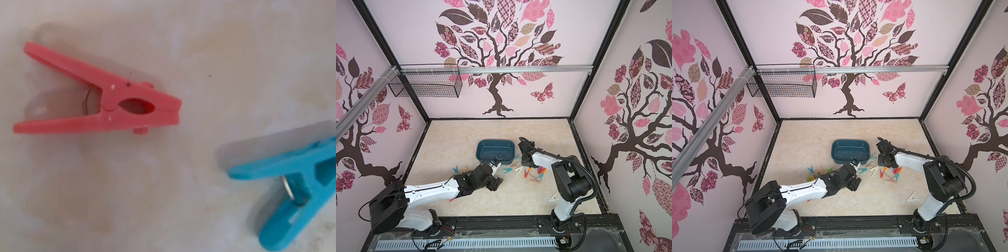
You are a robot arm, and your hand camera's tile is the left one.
<question>how far away is the blue pin @ (305, 185) from the red pin @ (99, 99)
No need to be exact.</question>
<answer>approximately 3 inches</answer>
<question>How far away from the viewer does the red pin @ (99, 99) sit? No need to be exact.</question>
<answer>approximately 4 inches</answer>
<question>What's the distance from my viewpoint to the blue pin @ (305, 185)? No need to be exact.</question>
<answer>approximately 5 inches</answer>
<question>ok so the spot at pixel (212, 196) and the spot at pixel (12, 118), which one is further away from the camera in this shot</question>
<answer>the spot at pixel (212, 196)</answer>
<question>Estimate how far the spot at pixel (139, 44) lies from the spot at pixel (171, 172) in the physical scene. No need to be exact.</question>
<answer>approximately 2 inches</answer>
<question>Distance of the spot at pixel (240, 119) from the lens? No need to be exact.</question>
<answer>approximately 5 inches</answer>
